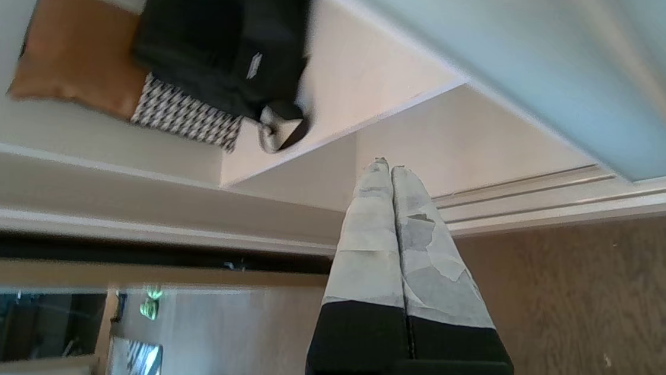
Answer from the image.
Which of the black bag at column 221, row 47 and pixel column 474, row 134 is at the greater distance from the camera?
pixel column 474, row 134
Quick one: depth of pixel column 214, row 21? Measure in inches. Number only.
28.1
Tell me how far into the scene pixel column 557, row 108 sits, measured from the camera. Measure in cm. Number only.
37.5
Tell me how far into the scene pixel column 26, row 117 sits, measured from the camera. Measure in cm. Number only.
73.9
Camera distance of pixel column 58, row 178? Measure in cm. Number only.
77.3
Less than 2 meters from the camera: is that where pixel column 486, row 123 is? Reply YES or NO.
YES
